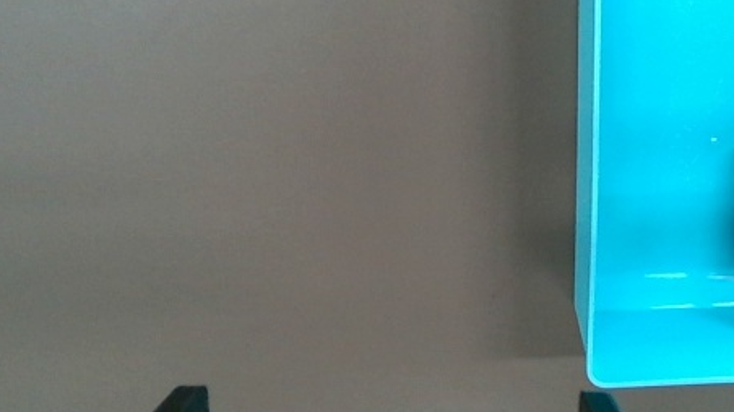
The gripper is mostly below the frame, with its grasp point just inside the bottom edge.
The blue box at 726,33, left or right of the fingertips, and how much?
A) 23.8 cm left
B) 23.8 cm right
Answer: B)
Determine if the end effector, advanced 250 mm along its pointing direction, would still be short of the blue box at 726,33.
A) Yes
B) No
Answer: A)
